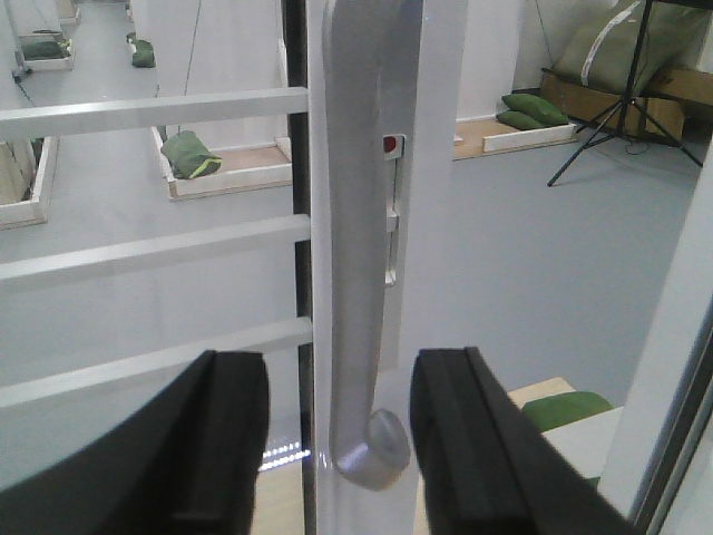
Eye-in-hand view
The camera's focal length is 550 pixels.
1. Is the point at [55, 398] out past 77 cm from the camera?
no
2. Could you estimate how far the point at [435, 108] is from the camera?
approx. 30.0 cm
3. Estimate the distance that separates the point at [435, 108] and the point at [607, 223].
approx. 185.3 cm
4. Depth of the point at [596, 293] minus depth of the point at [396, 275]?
approx. 121.5 cm
